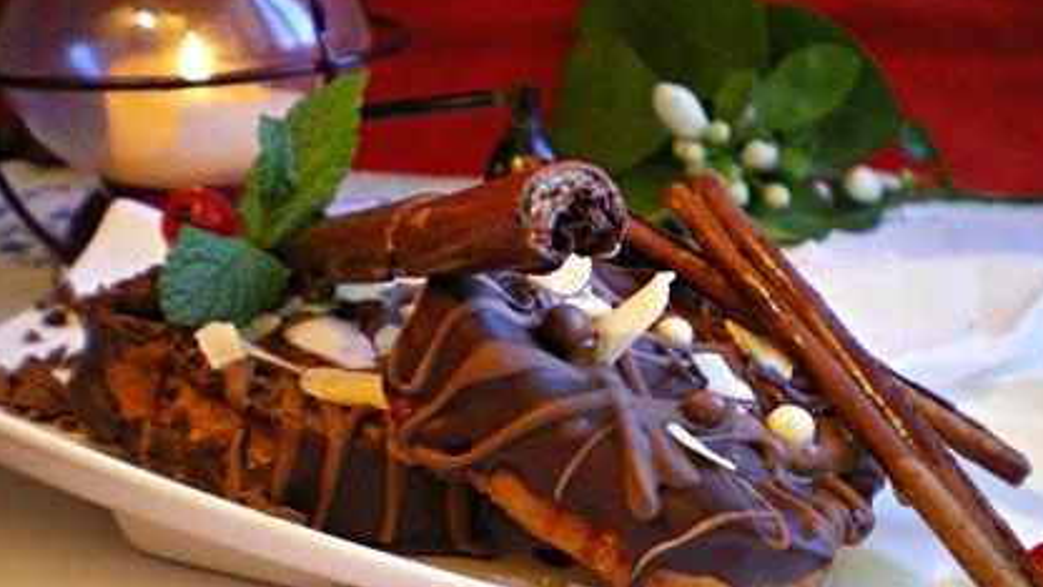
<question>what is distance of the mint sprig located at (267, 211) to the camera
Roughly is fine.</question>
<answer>11 in</answer>
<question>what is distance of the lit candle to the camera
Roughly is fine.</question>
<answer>14 in</answer>
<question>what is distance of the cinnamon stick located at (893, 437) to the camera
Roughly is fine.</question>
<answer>10 in</answer>
